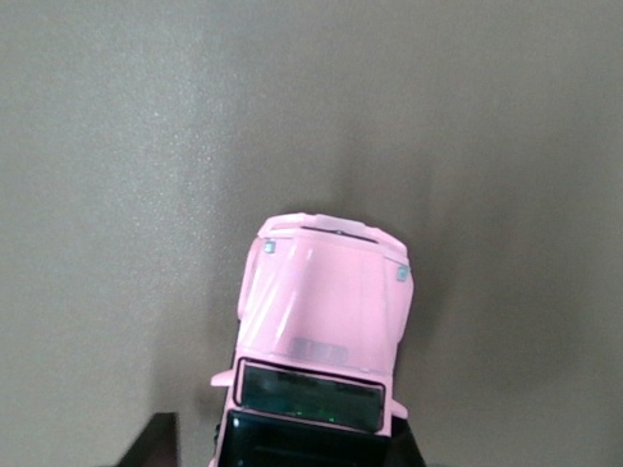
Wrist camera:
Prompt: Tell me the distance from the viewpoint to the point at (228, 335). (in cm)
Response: about 17.2 cm

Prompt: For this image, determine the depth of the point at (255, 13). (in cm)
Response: about 16.1 cm

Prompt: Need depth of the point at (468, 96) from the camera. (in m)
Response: about 0.166 m

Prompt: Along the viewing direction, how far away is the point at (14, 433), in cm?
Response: about 17.2 cm

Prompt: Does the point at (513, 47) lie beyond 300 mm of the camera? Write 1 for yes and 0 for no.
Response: 0

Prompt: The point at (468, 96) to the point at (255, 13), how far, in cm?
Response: about 7.5 cm

